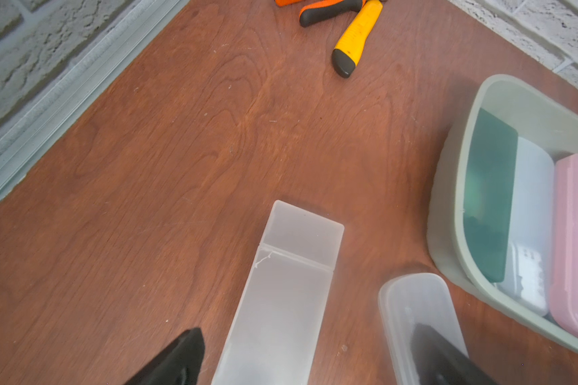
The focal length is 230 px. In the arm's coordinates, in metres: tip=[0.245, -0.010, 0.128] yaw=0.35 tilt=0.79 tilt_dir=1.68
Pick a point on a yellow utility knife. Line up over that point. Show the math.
Yellow utility knife: pixel (346, 53)
Spot straight below the gripper: (282, 306)
Gap right in the image ≈ 0.073 m
Gap up in the image ≈ 0.276 m
Image right, in the arm's axes = (cos(yaw), sin(yaw)) = (cos(0.35), sin(0.35)) = (0.939, 0.343)
Image up, in the arm's axes = (-sin(yaw), cos(yaw)) = (-0.343, 0.939)
Move = gap right × image right + gap up × image up = 0.073 × (0.939, 0.343) + 0.276 × (-0.343, 0.939) = (-0.026, 0.284) m
Target = tip + move = (0.245, -0.010) + (-0.026, 0.284) = (0.219, 0.274) m
Length of the move = √((-0.026)² + 0.284²) = 0.285 m
Already lined up (within 0.02 m)? 0.285 ≥ 0.02, so no
